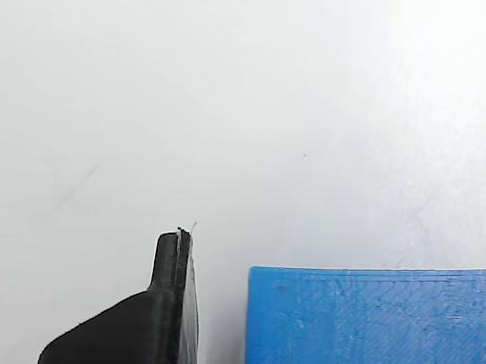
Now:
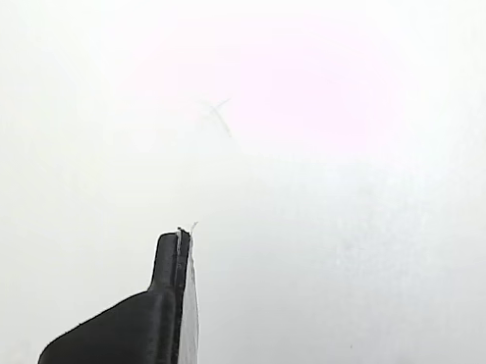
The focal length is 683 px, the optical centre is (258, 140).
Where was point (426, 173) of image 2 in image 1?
out of view
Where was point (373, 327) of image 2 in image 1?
out of view
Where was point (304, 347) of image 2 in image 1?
out of view
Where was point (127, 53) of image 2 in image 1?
out of view
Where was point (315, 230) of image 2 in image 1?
out of view
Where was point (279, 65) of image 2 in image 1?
out of view
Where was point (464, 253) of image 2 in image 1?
out of view
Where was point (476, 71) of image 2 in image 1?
out of view
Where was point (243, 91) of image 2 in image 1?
out of view
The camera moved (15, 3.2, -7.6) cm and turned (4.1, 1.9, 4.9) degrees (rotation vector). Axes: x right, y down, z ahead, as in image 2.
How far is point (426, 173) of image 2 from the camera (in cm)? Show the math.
Same point in image 1: out of view, so can't triangulate
Estimated depth ~ 25.1 cm
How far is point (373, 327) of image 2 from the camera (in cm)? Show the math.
Same point in image 1: out of view, so can't triangulate
Estimated depth ~ 23.5 cm
